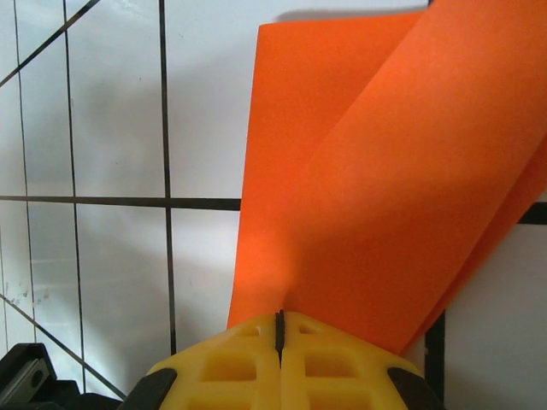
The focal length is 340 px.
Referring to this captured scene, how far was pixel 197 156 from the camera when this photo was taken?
0.12 metres

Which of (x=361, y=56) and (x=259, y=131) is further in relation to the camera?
(x=259, y=131)

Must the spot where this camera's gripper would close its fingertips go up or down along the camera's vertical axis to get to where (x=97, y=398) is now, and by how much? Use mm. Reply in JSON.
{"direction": "down", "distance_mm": 32}

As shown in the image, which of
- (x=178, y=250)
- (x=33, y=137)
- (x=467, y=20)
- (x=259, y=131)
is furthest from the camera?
(x=33, y=137)

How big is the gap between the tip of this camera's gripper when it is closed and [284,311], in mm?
6

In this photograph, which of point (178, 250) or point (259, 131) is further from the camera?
point (178, 250)

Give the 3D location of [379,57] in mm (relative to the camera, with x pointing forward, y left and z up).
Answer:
(73, -23, 33)

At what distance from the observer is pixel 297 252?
89mm

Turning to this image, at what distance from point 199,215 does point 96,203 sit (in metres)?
0.09

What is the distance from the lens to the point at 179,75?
0.12m

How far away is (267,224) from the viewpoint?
3.75 inches

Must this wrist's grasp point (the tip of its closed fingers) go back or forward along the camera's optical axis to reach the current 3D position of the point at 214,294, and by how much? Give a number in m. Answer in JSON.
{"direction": "forward", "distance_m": 0.026}

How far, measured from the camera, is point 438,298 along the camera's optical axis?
0.224 feet

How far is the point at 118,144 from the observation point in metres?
0.16

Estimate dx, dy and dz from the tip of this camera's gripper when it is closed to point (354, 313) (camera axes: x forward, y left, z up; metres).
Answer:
(-0.013, -0.017, 0.010)

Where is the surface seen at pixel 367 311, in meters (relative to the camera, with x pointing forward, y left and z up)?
(0.078, -0.022, -0.024)

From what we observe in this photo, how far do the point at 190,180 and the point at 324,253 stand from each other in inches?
2.48

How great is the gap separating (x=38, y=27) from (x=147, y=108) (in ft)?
0.51

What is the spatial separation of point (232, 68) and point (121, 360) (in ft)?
0.49

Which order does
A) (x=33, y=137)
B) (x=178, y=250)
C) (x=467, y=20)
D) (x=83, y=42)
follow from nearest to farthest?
1. (x=467, y=20)
2. (x=178, y=250)
3. (x=83, y=42)
4. (x=33, y=137)

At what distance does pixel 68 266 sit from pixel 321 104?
200 millimetres

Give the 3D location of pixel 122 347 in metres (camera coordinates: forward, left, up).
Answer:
(0.168, 0.076, -0.070)

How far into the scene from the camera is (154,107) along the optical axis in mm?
137

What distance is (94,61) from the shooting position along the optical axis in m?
0.17

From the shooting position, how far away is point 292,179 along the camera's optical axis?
0.09 meters

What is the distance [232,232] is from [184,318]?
1.81 inches

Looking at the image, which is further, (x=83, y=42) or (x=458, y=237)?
(x=83, y=42)
